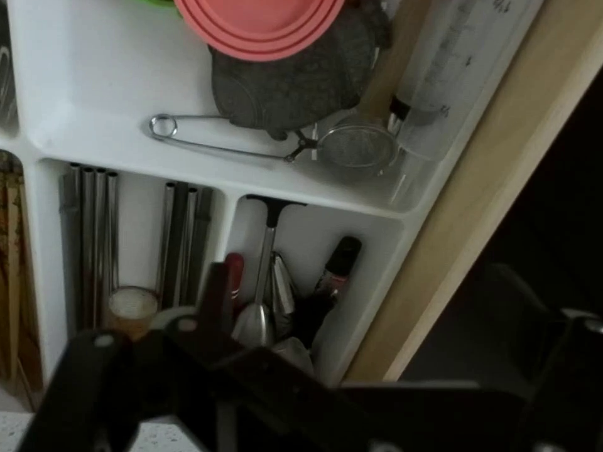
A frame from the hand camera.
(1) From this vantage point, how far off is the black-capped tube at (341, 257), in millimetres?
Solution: In this image, the depth of the black-capped tube at (341, 257) is roughly 354 mm.
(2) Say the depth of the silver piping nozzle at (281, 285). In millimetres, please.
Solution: From the lens, the silver piping nozzle at (281, 285) is about 361 mm away.
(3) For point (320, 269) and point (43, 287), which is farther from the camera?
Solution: Comparing point (320, 269) with point (43, 287), the object at greater depth is point (320, 269).
